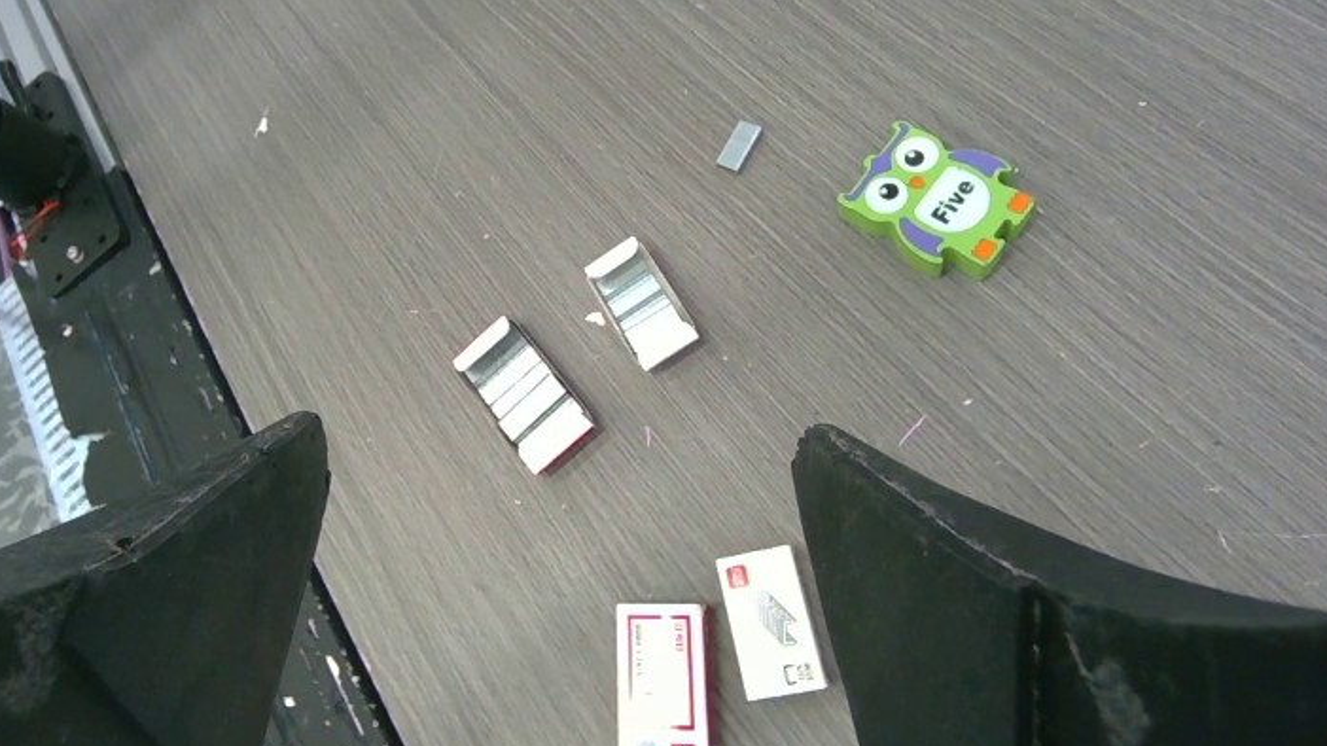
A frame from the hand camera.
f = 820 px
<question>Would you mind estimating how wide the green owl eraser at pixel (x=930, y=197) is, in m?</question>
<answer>0.068 m.</answer>
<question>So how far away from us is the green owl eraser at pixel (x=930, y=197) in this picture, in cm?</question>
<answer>35.4 cm.</answer>
